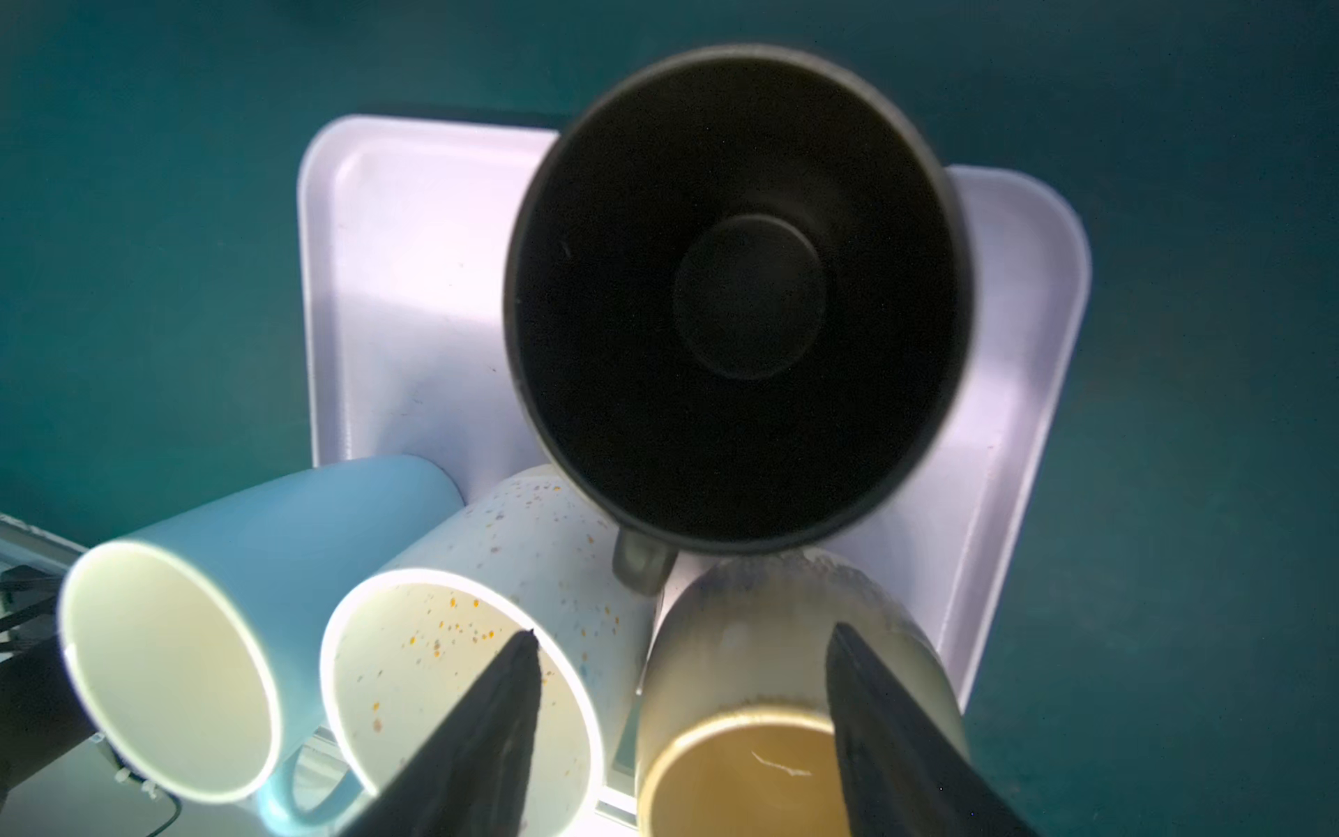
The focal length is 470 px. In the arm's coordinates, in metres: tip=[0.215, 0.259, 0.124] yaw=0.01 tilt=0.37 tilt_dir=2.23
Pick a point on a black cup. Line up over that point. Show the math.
Black cup: at (731, 304)
Going straight down, the gripper lands at: (726, 464)
Error right in the image ≈ 0.001 m
Error up in the image ≈ 0.064 m
Image right, in the arm's axes = (cos(yaw), sin(yaw)) = (cos(0.01), sin(0.01)) = (1.000, 0.010)
Image up, in the arm's axes = (-sin(yaw), cos(yaw)) = (-0.010, 1.000)
Move = error right · image right + error up · image up = 0.001 · (1.000, 0.010) + 0.064 · (-0.010, 1.000) = (0.000, 0.064) m
Goal = tip + move = (0.215, 0.259) + (0.000, 0.064) = (0.215, 0.323) m
Distance to move = √(0.000² + 0.064²) = 0.064 m
Lined up already (within 0.02 m)? 0.064 ≥ 0.02, so no
